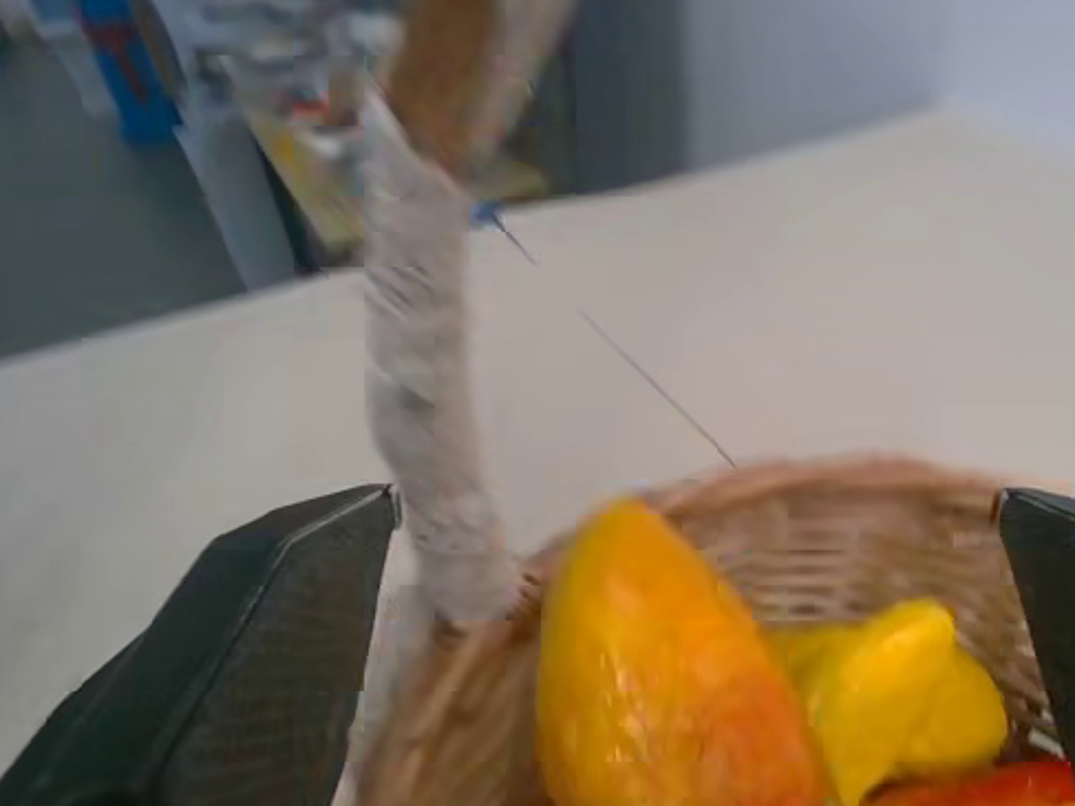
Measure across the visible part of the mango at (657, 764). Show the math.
Actual size ≈ 4.5 cm
Edge pixels: (551, 799), (803, 718)
Apparent size = sqrt((803 - 551)^2 + (799 - 718)^2) = 265 px
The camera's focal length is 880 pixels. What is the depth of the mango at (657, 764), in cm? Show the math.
Distance from the camera = focal length * actual size / apparent size = 880 * 4.5 / 265 = 14.9 cm
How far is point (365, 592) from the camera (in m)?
0.09
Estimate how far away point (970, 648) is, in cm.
22.8
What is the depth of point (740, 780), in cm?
14.1
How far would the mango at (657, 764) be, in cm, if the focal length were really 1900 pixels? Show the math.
Distance from the camera = focal length * actual size / apparent size = 1900 * 4.5 / 265 = 32.3 cm
